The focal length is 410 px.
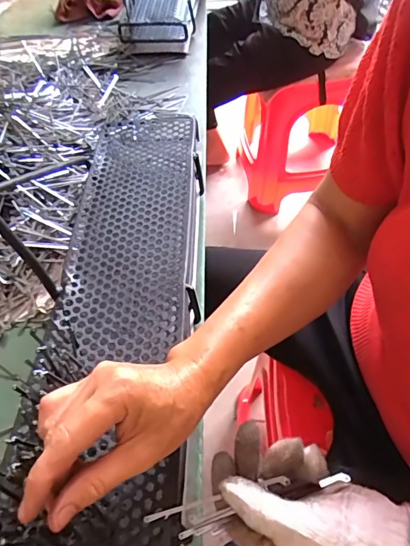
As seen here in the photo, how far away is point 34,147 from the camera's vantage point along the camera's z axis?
0.642m

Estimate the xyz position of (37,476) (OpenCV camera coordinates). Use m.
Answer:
(-0.092, 0.111, 0.235)

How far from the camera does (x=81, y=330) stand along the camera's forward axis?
16.59 inches

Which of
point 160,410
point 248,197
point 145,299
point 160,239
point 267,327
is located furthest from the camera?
point 248,197

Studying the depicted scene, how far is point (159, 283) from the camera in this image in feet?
1.459

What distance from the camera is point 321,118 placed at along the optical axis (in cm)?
159.4

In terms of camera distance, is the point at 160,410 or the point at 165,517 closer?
the point at 160,410

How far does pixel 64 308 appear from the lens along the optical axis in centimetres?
43.4

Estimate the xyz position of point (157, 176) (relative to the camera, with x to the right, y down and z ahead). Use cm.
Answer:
(-6.5, -13.3, 55.2)

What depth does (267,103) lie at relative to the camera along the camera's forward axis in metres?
1.138

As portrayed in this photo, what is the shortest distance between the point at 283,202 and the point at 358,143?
1075 mm

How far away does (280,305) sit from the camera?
346 mm

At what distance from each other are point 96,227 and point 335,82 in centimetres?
92.6

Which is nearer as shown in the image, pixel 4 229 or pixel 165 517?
pixel 165 517

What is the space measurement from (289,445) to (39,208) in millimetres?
478

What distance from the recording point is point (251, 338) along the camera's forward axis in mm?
332

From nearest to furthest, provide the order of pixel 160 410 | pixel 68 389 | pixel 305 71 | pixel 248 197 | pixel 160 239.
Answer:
pixel 160 410 → pixel 68 389 → pixel 160 239 → pixel 305 71 → pixel 248 197

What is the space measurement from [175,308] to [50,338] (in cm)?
12.5

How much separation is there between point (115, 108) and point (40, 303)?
1.448ft

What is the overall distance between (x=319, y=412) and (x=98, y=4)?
1156 mm

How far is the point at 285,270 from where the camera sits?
1.174 feet

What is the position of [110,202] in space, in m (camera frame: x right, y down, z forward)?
(-0.121, -0.090, 0.520)

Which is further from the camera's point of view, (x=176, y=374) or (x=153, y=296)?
(x=153, y=296)
